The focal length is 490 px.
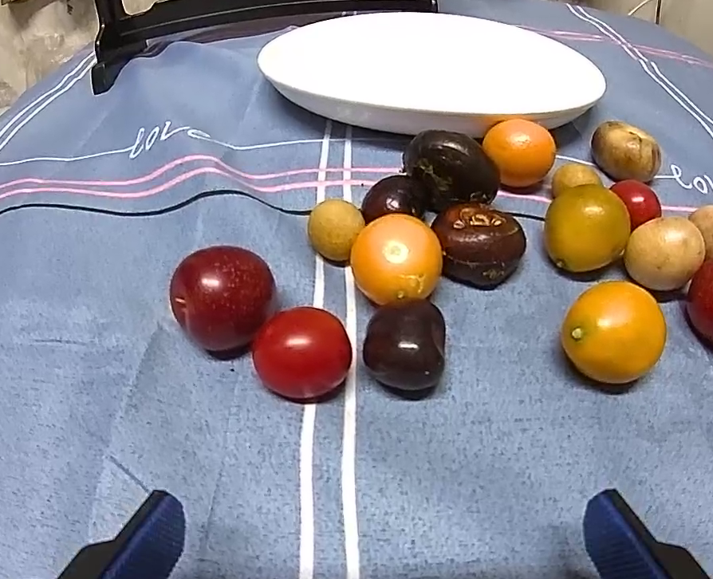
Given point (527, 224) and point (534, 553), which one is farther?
point (527, 224)

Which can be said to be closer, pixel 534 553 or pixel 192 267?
pixel 534 553

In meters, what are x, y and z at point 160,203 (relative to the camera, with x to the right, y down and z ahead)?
(-0.107, -0.049, 0.252)

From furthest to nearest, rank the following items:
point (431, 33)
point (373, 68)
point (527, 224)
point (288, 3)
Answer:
point (288, 3), point (431, 33), point (373, 68), point (527, 224)

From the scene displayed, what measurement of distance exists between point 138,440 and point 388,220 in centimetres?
12.1

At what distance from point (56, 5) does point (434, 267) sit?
135.9 cm

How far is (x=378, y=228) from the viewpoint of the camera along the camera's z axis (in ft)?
0.607

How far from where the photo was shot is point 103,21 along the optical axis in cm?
41.5

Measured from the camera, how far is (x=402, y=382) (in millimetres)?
158

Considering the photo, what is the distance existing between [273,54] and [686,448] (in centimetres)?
36.3

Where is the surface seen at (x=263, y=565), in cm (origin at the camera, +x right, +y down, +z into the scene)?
(-2.7, 7.7, 12.1)

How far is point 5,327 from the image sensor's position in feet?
0.621

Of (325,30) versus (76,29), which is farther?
(76,29)

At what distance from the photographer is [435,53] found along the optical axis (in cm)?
40.2

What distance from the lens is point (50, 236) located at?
236mm

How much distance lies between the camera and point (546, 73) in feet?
1.186

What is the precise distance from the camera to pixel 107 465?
13.9cm

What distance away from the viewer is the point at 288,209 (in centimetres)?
24.5

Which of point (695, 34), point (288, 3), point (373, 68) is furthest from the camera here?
point (695, 34)

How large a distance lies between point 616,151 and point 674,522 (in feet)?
0.710

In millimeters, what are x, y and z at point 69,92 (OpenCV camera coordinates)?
(-295, -213, 415)

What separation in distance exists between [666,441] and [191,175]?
257 millimetres

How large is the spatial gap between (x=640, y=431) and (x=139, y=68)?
523 mm
